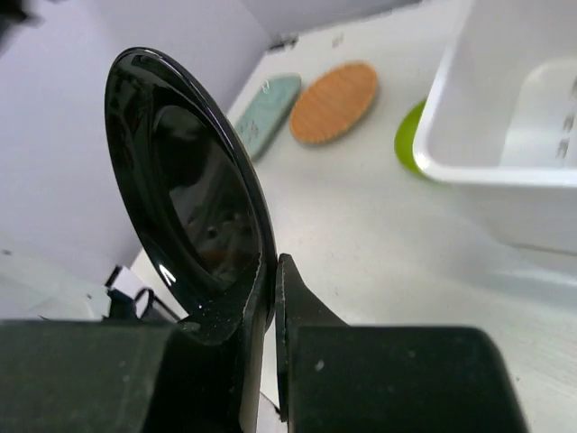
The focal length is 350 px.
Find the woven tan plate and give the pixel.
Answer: (334, 101)
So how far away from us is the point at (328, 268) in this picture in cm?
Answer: around 48.6 centimeters
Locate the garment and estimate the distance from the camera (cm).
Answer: not found
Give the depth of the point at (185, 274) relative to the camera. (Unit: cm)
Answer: around 22.3 centimeters
